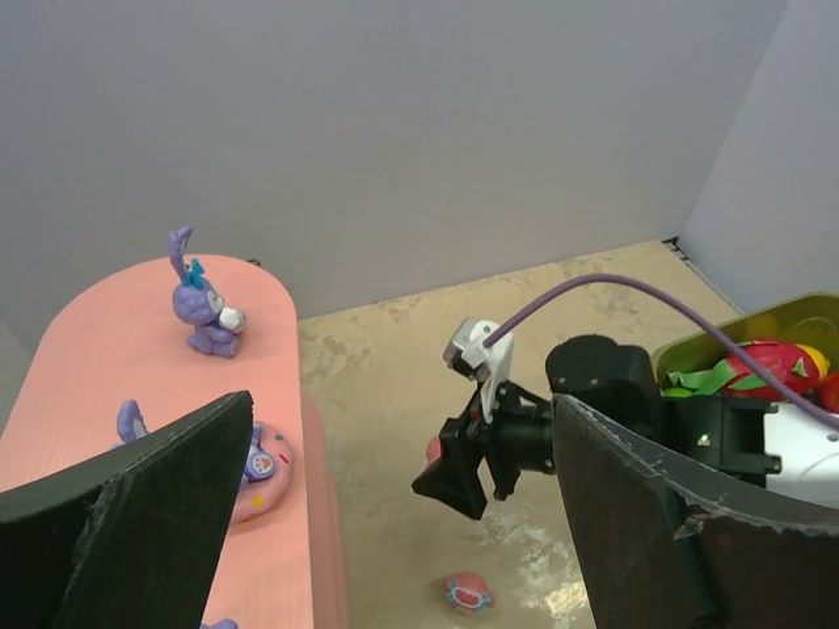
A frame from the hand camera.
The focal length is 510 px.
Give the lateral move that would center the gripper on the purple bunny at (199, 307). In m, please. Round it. 0.14 metres to the left
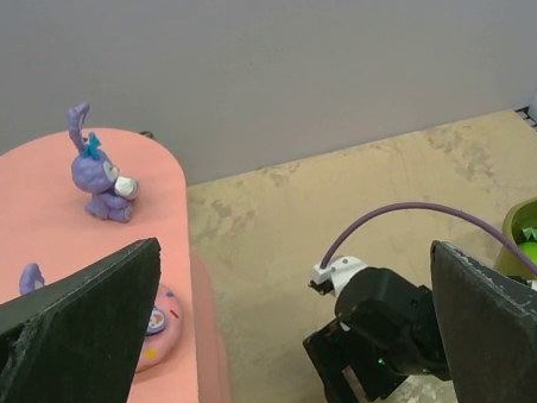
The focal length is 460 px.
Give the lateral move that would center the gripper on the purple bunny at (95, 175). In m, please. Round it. 0.15 metres to the left
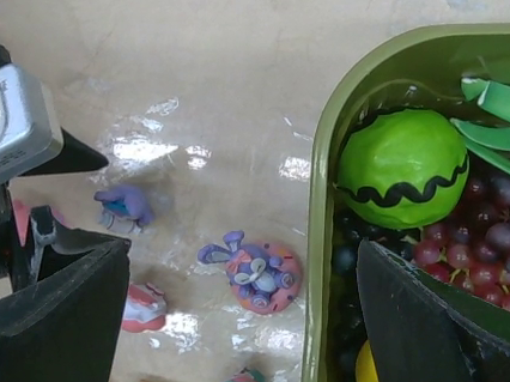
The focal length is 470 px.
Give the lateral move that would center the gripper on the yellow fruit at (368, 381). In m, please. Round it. 0.08 metres to the right
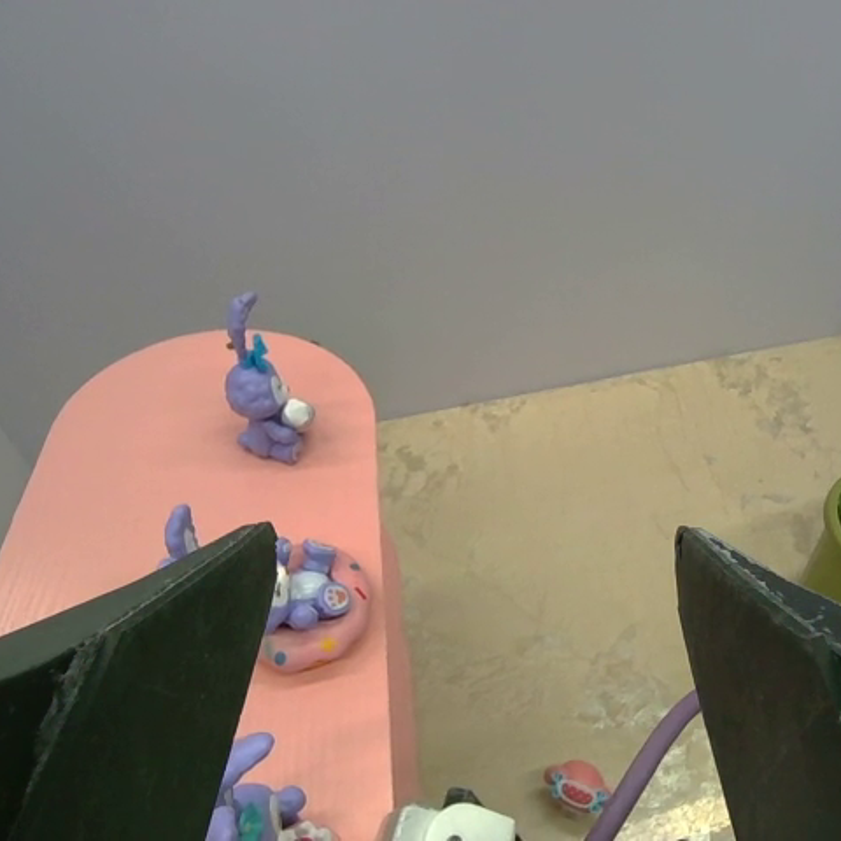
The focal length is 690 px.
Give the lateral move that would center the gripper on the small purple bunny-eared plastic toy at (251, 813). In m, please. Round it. 0.07 metres to the left
